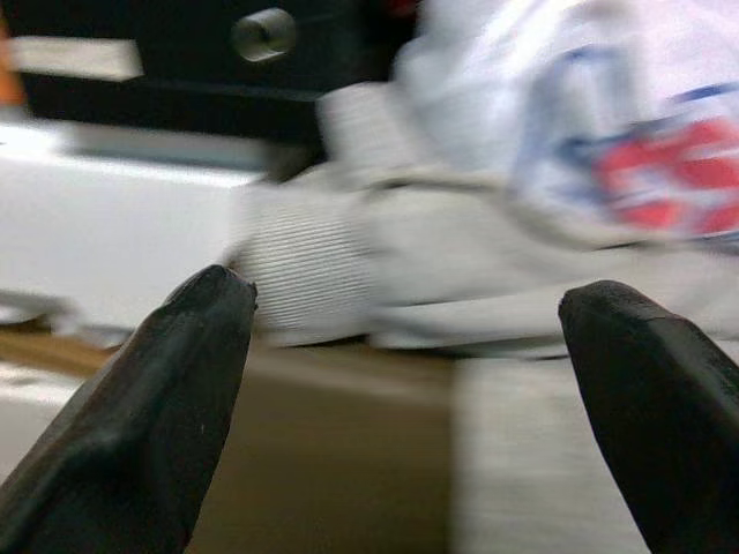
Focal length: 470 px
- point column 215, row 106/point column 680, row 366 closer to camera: Point column 680, row 366
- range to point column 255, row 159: 28.1 cm
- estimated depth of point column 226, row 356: 8.1 cm
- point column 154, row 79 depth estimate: 26.5 cm
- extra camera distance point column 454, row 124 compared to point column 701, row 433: 18.6 cm
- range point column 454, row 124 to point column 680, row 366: 20.3 cm
